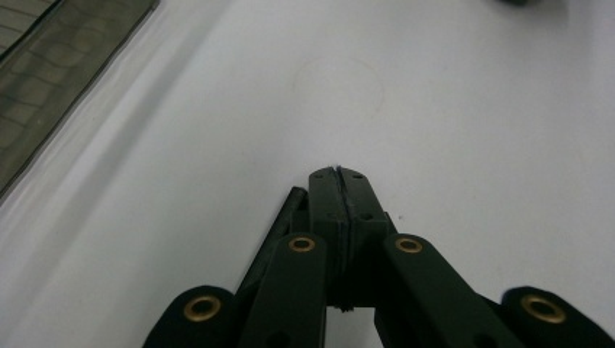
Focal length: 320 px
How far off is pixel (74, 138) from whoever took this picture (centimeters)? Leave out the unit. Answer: 12.6
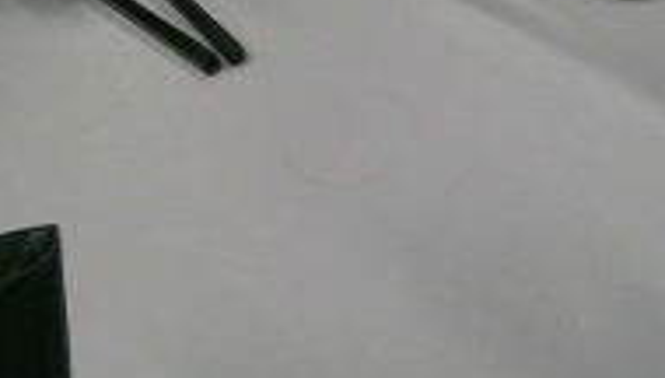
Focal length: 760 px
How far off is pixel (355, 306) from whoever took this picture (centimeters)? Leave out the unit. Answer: 17.7
